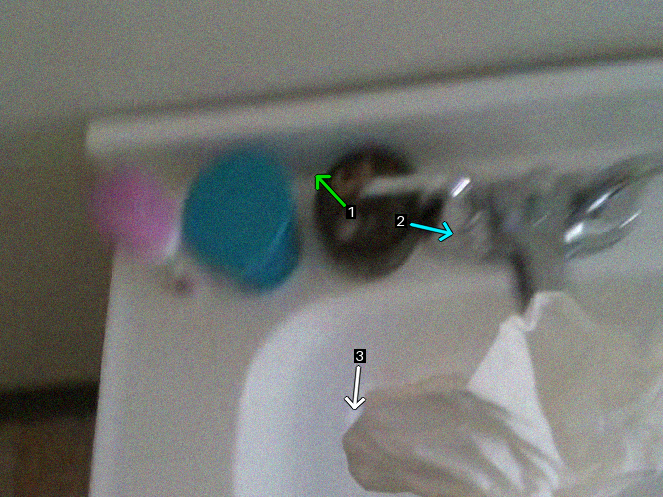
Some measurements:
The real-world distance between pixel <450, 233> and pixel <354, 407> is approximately 166 millimeters.
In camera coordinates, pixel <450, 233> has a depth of 525 millimeters.
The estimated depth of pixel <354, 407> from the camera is 515 millimeters.
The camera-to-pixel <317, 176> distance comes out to 576 millimeters.
